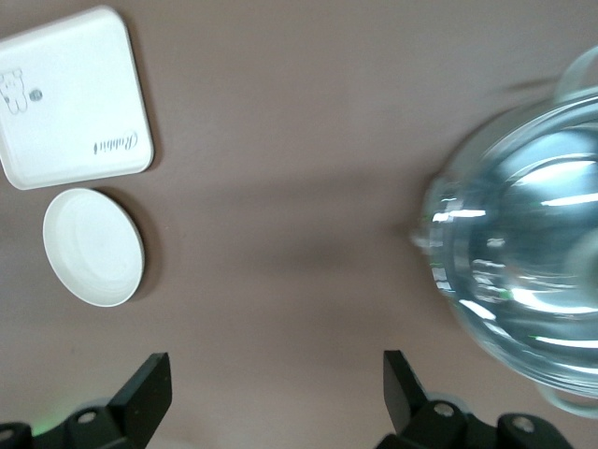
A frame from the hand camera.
(1) Estimate depth: the surface at (65, 414). Give it in millimeters. Use a full sentence.
Solution: From the viewpoint of this photo, the surface at (65, 414) is 742 millimeters away.
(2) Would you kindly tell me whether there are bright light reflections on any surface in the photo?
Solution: Yes, on the shiny glass
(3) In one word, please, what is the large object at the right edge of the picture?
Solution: Pot
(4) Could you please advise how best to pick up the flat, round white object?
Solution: Grip it by the rim
